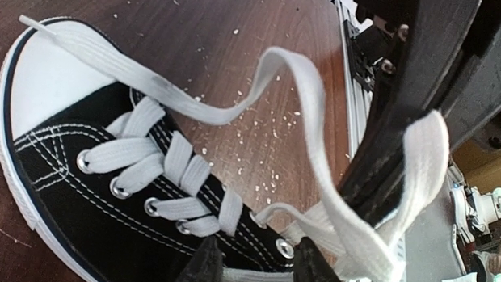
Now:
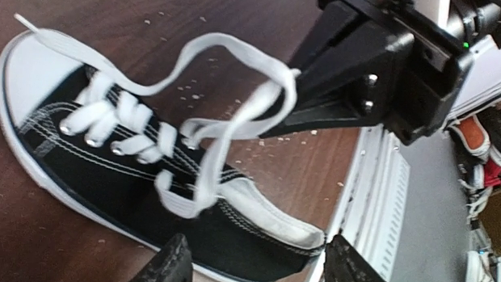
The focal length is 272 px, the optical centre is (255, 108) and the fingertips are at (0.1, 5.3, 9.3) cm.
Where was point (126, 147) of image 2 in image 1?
[166, 208]
